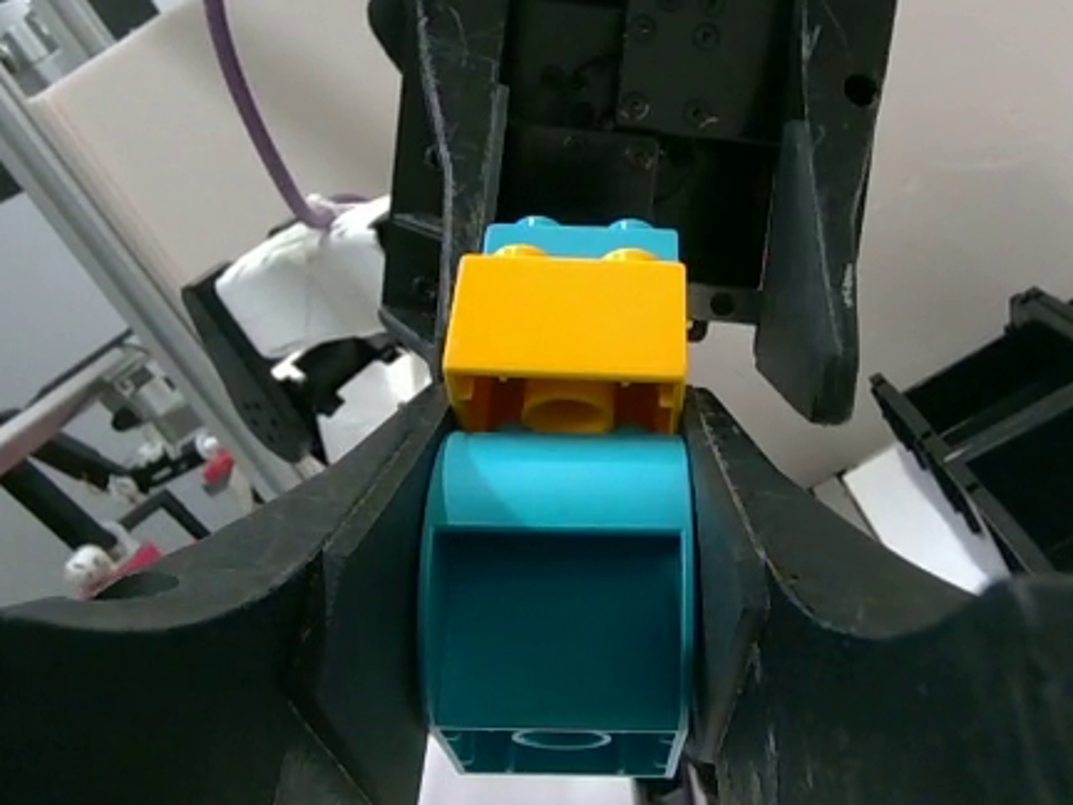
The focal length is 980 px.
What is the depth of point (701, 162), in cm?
23.9
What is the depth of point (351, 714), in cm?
8.4
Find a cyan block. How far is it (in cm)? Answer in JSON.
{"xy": [560, 540], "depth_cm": 11.5}
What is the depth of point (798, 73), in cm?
20.9
